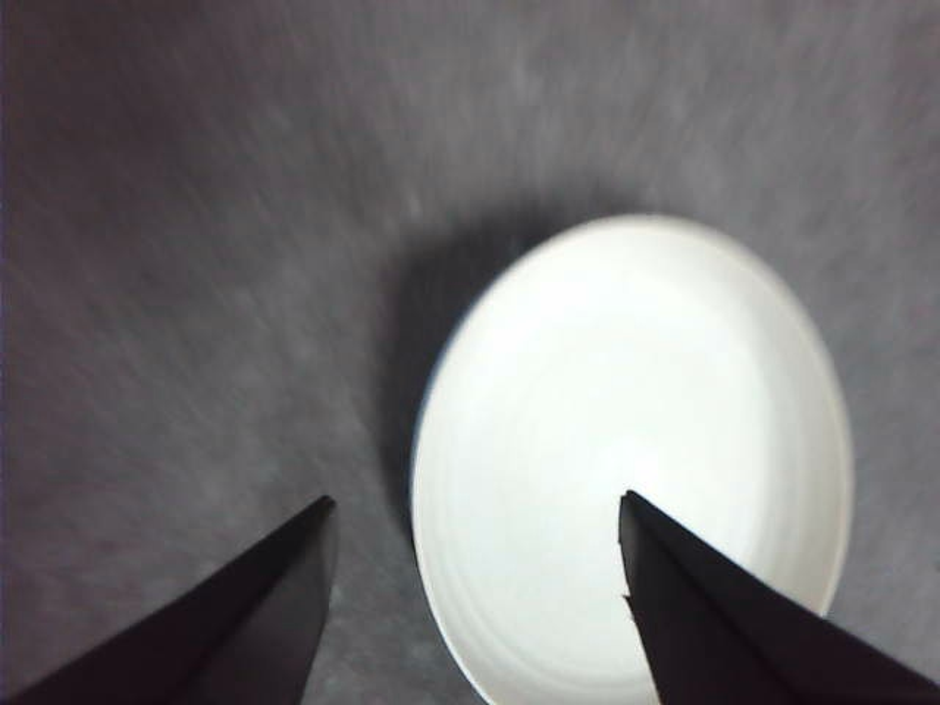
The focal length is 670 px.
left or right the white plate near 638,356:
right
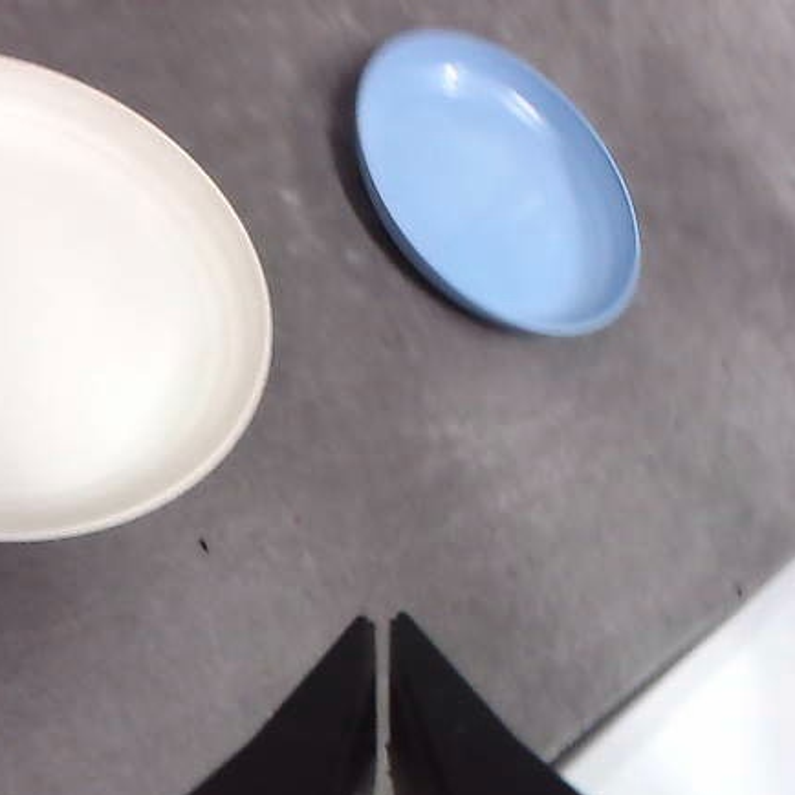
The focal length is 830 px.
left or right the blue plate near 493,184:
right
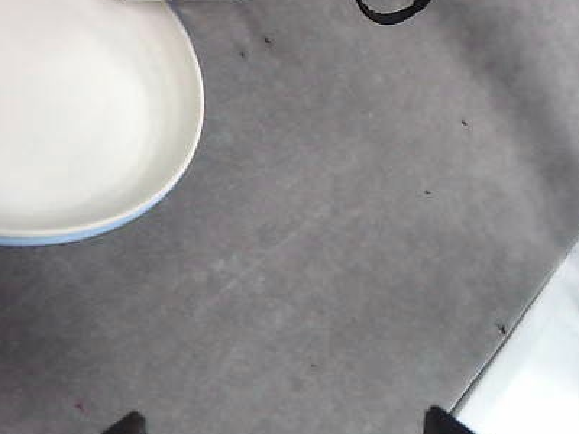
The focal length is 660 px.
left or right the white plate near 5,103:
left
